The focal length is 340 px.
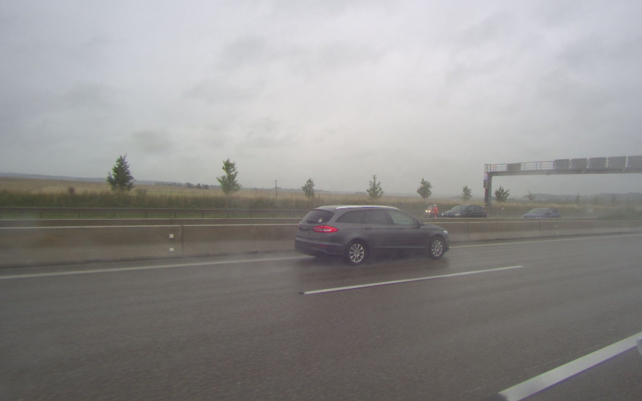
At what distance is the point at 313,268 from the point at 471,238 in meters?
10.1

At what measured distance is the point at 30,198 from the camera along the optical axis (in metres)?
24.1

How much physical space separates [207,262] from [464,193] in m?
54.6

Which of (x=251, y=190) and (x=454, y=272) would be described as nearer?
(x=454, y=272)

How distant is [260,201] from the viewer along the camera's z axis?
32.6 m

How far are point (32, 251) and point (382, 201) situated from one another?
1409 inches

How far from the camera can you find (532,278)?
6954 millimetres

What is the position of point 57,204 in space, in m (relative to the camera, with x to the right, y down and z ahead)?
(-18.94, 0.26, 24.69)

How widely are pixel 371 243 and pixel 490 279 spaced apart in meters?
2.84

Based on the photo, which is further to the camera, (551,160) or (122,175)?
(551,160)

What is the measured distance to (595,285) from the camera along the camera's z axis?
640 centimetres

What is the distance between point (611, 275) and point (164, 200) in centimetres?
2856

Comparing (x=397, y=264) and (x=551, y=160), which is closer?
(x=397, y=264)

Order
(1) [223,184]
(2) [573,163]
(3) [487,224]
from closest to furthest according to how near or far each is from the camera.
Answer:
1. (3) [487,224]
2. (1) [223,184]
3. (2) [573,163]

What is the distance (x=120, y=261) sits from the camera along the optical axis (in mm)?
7707

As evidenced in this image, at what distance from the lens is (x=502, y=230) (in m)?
16.7

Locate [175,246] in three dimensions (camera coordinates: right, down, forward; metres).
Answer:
(-3.93, 1.21, 9.24)

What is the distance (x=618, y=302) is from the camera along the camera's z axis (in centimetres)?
537

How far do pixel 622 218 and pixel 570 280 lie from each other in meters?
24.1

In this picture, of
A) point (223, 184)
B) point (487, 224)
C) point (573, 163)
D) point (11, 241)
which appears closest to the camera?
point (11, 241)

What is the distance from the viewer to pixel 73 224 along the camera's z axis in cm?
975

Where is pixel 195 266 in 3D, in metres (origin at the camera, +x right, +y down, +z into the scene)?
(-2.72, 1.36, 7.40)

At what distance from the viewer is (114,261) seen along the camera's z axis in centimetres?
824
